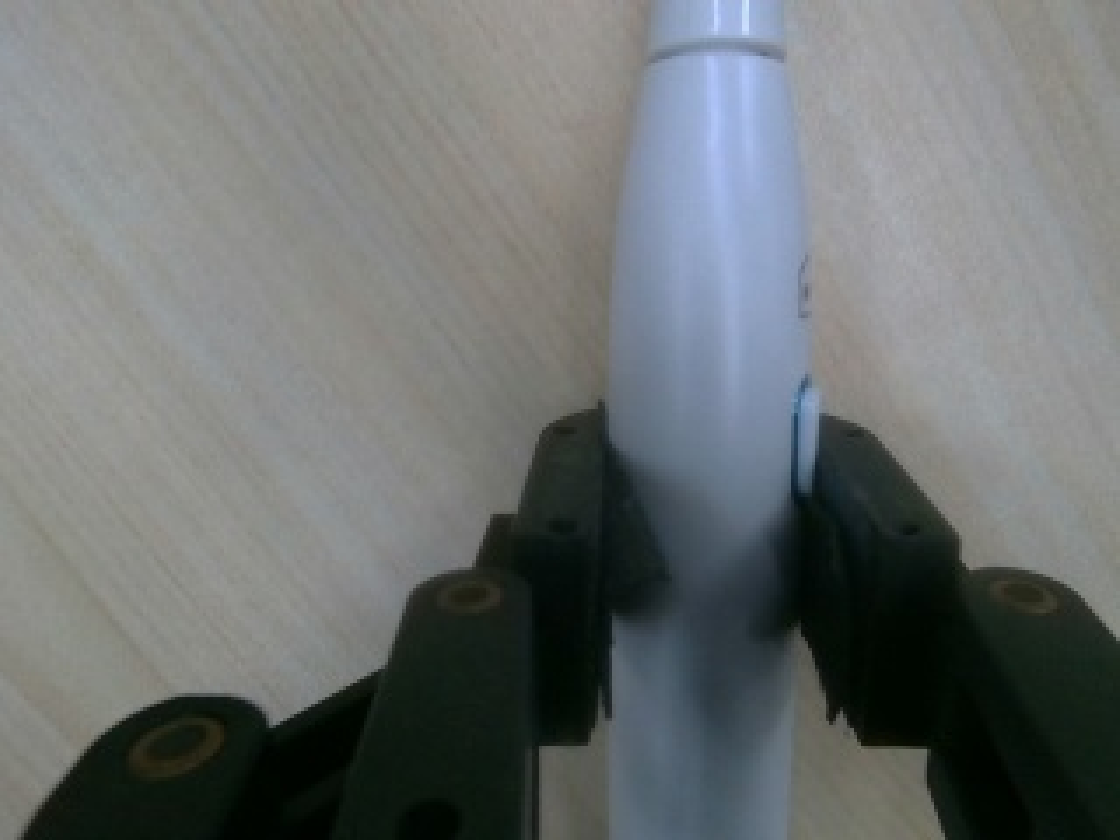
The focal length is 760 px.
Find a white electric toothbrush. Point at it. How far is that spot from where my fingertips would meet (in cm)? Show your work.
Where the fingertips would meet: at (688, 464), depth ≈ 11.2 cm
White electric toothbrush: at (715, 411), depth ≈ 8.4 cm
Ahead = object depth - fingertip depth = 8.4 - 11.2 = -2.8 cm
Right of the fingertips ≈ 0.1 cm
Down from the fingertips ≈ -0.7 cm
Total distance = √(ahead² + right² + down²) = √((-2.8)² + 0.1² + (-0.7)²) = 2.9 cm
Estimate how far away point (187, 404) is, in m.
0.113
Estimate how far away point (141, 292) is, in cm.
10.9
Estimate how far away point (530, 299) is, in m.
0.109
